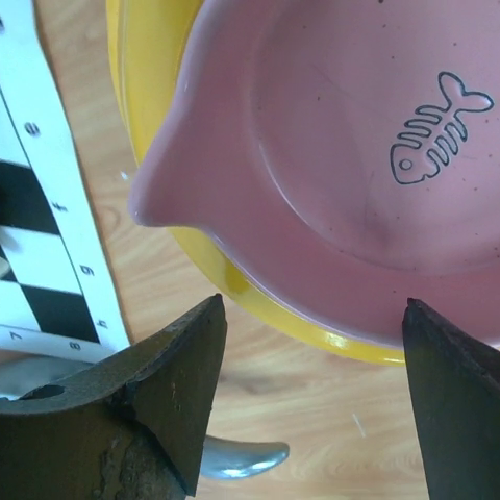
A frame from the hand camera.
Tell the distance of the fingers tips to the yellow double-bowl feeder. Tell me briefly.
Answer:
94 millimeters from the fingertips.
